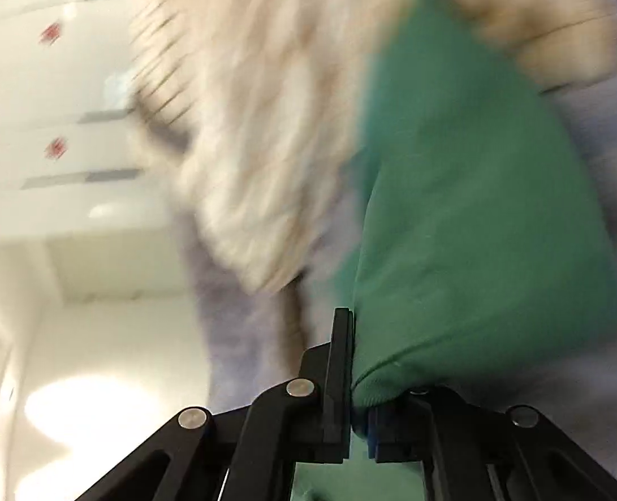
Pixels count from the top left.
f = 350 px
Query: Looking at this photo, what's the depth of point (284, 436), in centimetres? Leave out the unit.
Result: 7
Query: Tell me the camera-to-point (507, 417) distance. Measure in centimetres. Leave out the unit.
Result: 7
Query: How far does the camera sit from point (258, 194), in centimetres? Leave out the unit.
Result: 27
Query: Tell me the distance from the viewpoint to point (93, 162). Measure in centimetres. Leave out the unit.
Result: 182
